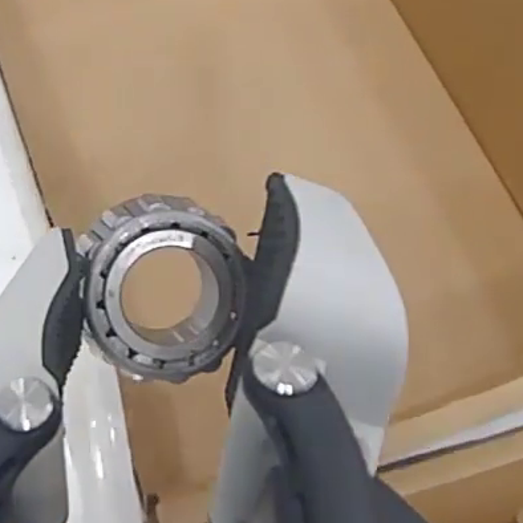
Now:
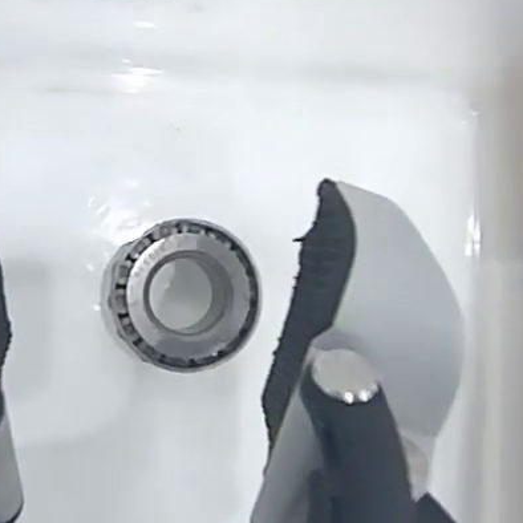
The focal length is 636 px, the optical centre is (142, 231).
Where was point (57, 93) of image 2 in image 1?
out of view
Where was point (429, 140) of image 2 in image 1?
hidden
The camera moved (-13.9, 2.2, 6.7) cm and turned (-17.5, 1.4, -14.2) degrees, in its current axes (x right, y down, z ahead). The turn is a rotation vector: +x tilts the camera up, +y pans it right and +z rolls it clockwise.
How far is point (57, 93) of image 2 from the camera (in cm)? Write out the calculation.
Match in image 1: out of view, so can't triangulate
Estimated depth ≈ 17.2 cm
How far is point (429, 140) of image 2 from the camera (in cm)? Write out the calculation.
Match in image 1: hidden, so can't triangulate
Estimated depth ≈ 18.1 cm
